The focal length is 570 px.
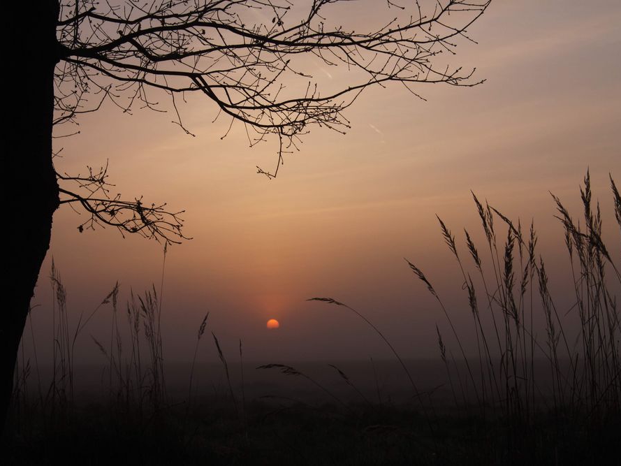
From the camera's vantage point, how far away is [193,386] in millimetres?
19481

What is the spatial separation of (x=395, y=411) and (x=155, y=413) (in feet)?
16.2

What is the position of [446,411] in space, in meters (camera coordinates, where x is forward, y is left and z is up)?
(9.93, -2.38, -3.11)

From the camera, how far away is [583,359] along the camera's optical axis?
392 centimetres

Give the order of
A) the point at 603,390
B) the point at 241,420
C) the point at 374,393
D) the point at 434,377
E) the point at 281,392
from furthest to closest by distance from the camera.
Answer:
the point at 434,377 > the point at 281,392 > the point at 374,393 > the point at 241,420 > the point at 603,390

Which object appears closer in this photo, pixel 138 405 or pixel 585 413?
pixel 585 413

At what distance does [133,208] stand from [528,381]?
9.95 ft

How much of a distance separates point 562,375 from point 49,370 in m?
5.83

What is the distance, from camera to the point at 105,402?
10.2 meters

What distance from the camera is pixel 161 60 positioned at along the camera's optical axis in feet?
13.7

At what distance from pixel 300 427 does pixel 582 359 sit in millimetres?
4449

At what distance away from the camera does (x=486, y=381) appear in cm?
416

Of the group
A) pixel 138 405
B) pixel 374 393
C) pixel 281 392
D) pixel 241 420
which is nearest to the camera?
pixel 138 405

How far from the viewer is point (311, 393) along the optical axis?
597 inches

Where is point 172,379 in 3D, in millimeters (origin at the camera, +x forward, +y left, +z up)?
(33994, 8239, -8697)

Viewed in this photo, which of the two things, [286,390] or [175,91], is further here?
[286,390]

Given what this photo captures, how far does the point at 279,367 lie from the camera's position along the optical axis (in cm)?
350

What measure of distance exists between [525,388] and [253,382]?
19227 millimetres

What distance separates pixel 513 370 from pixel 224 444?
3179 mm

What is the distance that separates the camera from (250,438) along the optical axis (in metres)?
6.11

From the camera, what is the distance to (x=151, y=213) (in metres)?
4.34

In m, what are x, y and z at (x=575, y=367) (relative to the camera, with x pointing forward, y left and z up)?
(3.76, -1.76, -0.89)

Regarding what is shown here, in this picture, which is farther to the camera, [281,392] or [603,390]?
[281,392]
